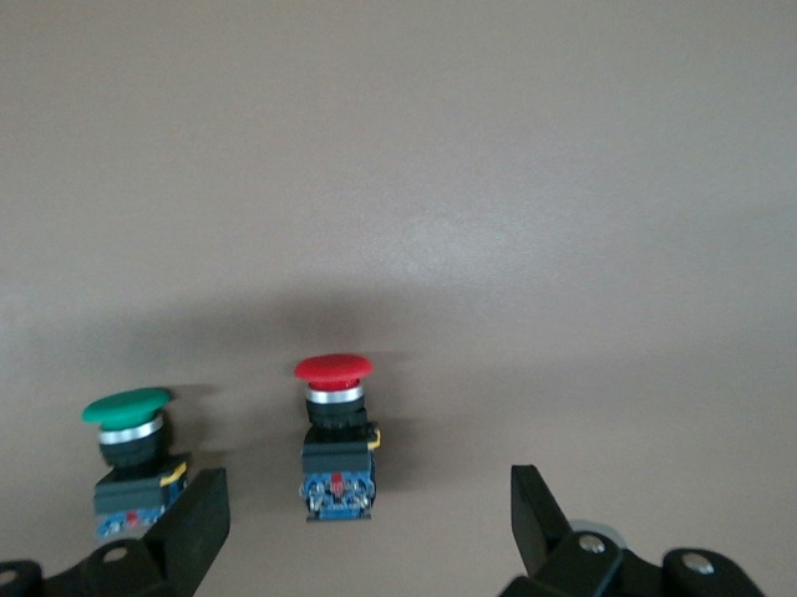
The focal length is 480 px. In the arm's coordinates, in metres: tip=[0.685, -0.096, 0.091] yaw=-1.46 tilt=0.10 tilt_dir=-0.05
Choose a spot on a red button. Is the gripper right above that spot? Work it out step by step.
Red button: pixel (335, 439)
Going straight down, the gripper lands at: (377, 405)
Gap right in the image ≈ -0.020 m
Gap up in the image ≈ -0.011 m
Image right, in the arm's axes = (cos(yaw), sin(yaw)) = (cos(-1.46), sin(-1.46)) = (0.111, -0.994)
Image up, in the arm's axes = (-sin(yaw), cos(yaw)) = (0.994, 0.111)
Move = gap right · image right + gap up · image up = -0.020 · (0.111, -0.994) + (-0.011) · (0.994, 0.111) = (-0.013, 0.019) m
Target = tip + move = (0.685, -0.096) + (-0.013, 0.019) = (0.672, -0.077) m
Length of the move = √((-0.013)² + 0.019²) = 0.023 m
Lined up (within 0.02 m)? 0.023 ≥ 0.02, so no
